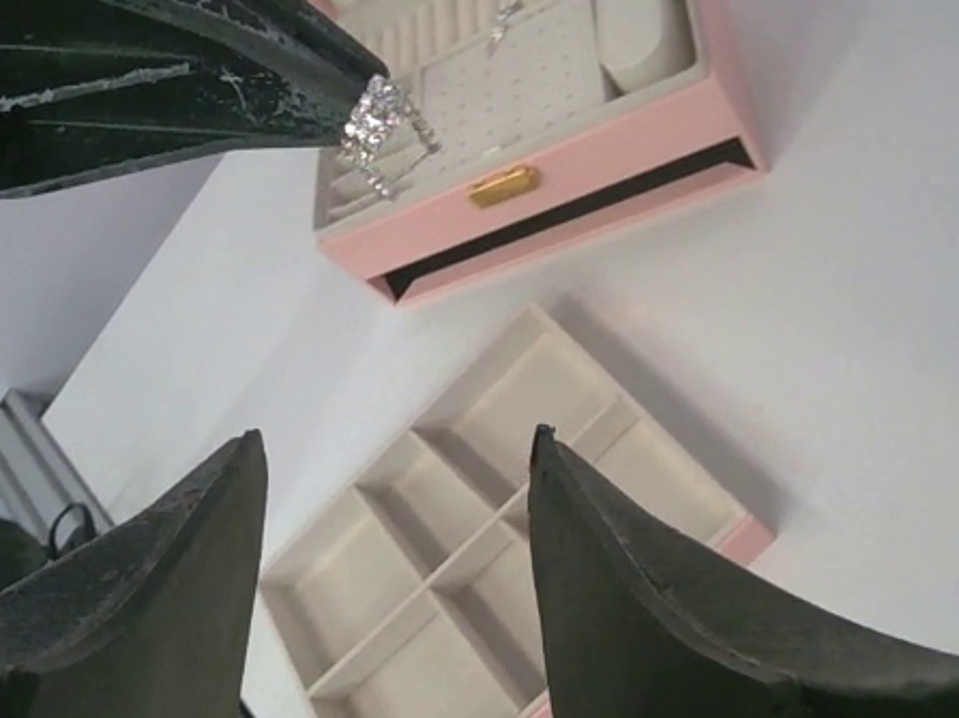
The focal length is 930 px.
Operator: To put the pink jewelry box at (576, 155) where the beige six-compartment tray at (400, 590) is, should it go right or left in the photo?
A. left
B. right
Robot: A. left
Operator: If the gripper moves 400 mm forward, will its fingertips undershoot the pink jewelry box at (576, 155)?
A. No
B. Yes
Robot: A. No
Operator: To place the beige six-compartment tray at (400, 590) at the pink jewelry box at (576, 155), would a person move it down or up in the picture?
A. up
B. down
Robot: A. up
